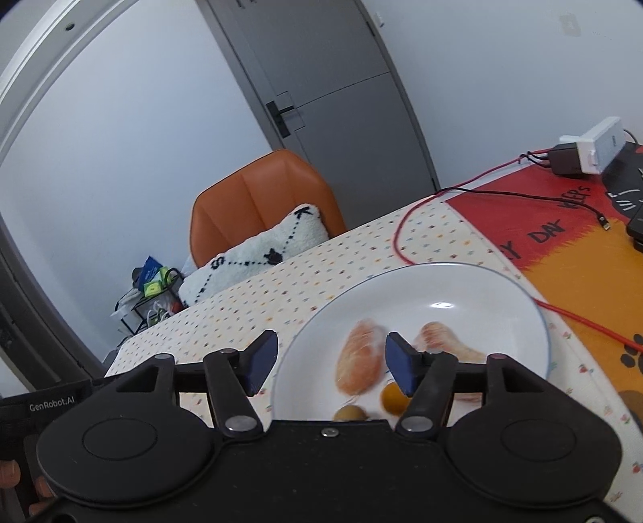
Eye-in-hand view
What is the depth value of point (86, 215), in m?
1.715 m.
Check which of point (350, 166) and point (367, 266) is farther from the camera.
Point (350, 166).
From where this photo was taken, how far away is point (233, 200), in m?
0.919 m.
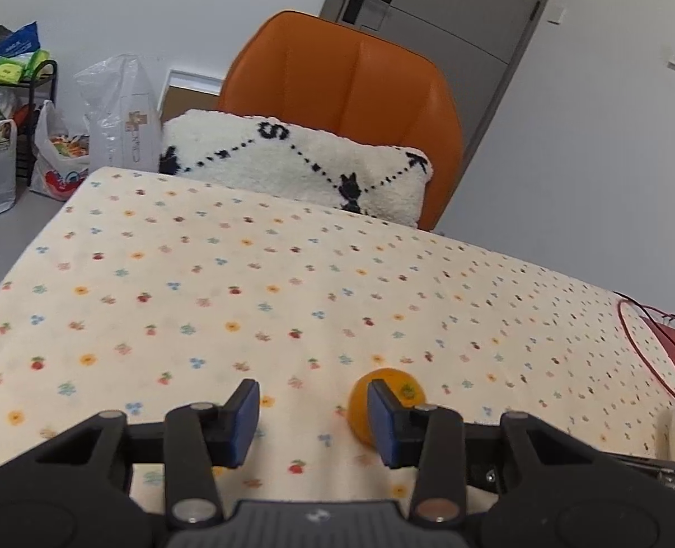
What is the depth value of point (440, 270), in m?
0.368 m.
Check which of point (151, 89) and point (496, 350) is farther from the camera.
Point (151, 89).
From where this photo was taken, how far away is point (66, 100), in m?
1.379 m.
